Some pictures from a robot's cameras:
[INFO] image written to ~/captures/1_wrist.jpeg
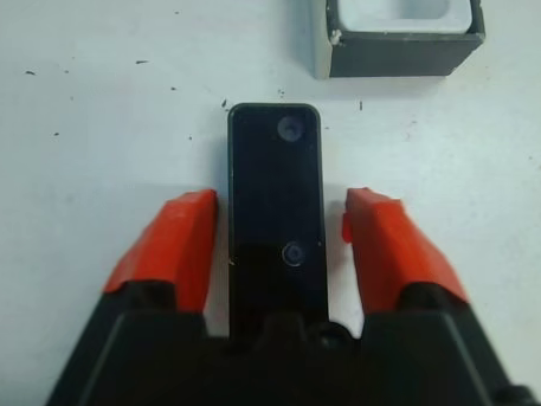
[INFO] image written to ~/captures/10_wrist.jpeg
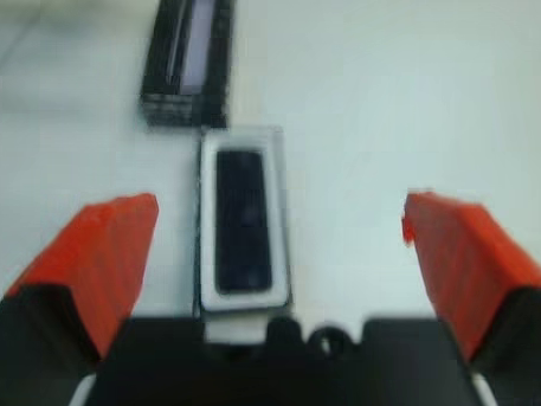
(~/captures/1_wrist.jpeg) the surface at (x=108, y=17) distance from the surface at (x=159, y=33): 0.7 in
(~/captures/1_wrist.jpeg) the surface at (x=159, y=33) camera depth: 4.9 in
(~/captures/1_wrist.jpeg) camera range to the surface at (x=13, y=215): 4.4 in
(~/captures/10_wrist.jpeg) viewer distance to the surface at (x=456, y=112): 9.7 in
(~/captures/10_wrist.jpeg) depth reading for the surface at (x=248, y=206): 7.4 in
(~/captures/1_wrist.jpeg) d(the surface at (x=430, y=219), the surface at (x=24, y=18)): 6.0 in
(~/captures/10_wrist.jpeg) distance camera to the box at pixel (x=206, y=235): 7.1 in
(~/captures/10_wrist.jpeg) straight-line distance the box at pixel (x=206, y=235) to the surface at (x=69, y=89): 5.9 in
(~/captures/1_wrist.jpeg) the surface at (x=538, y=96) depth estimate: 4.9 in
